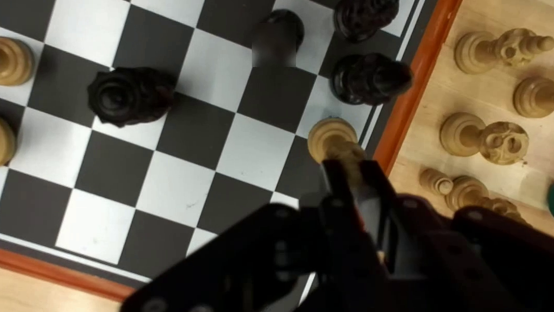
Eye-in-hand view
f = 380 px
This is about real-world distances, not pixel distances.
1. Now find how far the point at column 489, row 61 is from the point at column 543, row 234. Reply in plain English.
Looks like 16.0 cm.
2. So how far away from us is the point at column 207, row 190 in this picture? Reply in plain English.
Looks like 24.5 cm.
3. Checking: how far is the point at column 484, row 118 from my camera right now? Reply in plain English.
Depth: 26.5 cm.
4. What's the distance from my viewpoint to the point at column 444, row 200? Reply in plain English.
About 27.4 cm from the camera.
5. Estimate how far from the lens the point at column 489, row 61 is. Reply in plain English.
The point at column 489, row 61 sits about 23.6 cm away.
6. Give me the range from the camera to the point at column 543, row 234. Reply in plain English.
About 11.1 cm.
